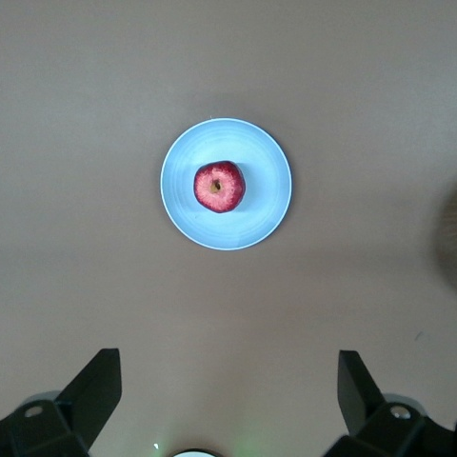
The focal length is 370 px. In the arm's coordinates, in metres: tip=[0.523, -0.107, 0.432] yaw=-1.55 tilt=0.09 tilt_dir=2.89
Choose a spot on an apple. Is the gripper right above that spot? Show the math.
Apple: pixel (218, 180)
Going straight down, the gripper lands at: (252, 224)
Gap right in the picture: about -0.043 m
Gap up in the picture: about 0.073 m
Picture right, in the arm's axes = (cos(yaw), sin(yaw)) = (cos(-1.55), sin(-1.55)) = (0.021, -1.000)
Picture up, in the arm's axes = (-sin(yaw), cos(yaw)) = (1.000, 0.021)
Move = gap right * picture right + gap up * picture up = -0.043 * (0.021, -1.000) + 0.073 * (1.000, 0.021) = (0.072, 0.045) m
Target = tip + move = (0.523, -0.107) + (0.072, 0.045) = (0.595, -0.062) m
Distance to move = sqrt(0.072^2 + 0.045^2) = 0.085 m
Lined up (within 0.02 m)? 0.085 >= 0.02, so no
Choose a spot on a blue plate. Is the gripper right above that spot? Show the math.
Blue plate: pixel (214, 140)
Going straight down, the gripper lands at: (252, 224)
Gap right in the picture: about -0.056 m
Gap up in the picture: about 0.131 m
Picture right, in the arm's axes = (cos(yaw), sin(yaw)) = (cos(-1.55), sin(-1.55)) = (0.021, -1.000)
Picture up, in the arm's axes = (-sin(yaw), cos(yaw)) = (1.000, 0.021)
Move = gap right * picture right + gap up * picture up = -0.056 * (0.021, -1.000) + 0.131 * (1.000, 0.021) = (0.130, 0.059) m
Target = tip + move = (0.523, -0.107) + (0.130, 0.059) = (0.653, -0.048) m
Distance to move = sqrt(0.130^2 + 0.059^2) = 0.143 m
Lined up (within 0.02 m)? 0.143 >= 0.02, so no
